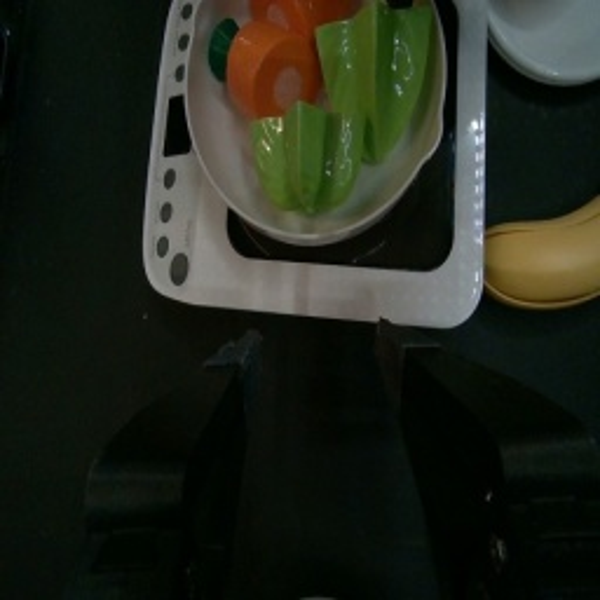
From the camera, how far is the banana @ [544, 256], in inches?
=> ~7.0 in
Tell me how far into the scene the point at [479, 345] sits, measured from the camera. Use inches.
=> ~7.9 in
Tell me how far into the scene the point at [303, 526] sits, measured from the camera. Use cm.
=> ~19.8 cm
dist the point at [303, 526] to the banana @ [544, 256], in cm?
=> ~16.1 cm
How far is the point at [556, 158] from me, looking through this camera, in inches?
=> ~8.2 in
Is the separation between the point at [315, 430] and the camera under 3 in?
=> no
